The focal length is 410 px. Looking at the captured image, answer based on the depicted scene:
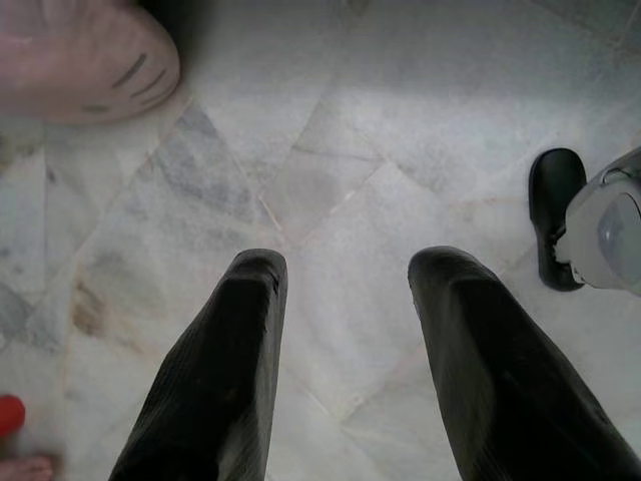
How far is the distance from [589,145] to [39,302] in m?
1.042

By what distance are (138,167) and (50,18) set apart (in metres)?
0.312

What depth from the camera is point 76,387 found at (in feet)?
2.790

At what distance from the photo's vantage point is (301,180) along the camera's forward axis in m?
0.638

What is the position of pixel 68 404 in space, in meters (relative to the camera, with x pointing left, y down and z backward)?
(0.556, 0.361, -0.863)

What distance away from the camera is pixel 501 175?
56.2cm

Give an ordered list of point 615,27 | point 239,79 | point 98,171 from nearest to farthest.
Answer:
1. point 615,27
2. point 239,79
3. point 98,171

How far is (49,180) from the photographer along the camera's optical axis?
0.804 meters

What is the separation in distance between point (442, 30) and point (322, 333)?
488 mm

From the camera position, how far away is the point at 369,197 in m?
0.615

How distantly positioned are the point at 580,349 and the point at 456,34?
475 millimetres

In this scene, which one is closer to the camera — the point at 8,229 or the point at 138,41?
the point at 138,41

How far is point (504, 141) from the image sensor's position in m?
0.556

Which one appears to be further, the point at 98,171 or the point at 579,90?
the point at 98,171

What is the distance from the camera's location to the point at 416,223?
600 millimetres

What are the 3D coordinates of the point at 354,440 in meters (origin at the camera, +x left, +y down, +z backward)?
(-0.048, 0.340, -0.672)

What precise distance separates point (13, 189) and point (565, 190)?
101.9 centimetres

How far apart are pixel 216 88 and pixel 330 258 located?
33.0cm

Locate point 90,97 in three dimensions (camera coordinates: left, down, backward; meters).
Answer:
(0.334, -0.199, -0.569)

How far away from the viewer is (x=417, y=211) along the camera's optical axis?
1.962 ft

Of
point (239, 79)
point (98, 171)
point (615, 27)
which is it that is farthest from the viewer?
point (98, 171)

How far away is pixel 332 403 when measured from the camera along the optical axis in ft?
2.216

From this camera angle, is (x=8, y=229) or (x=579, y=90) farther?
(x=8, y=229)
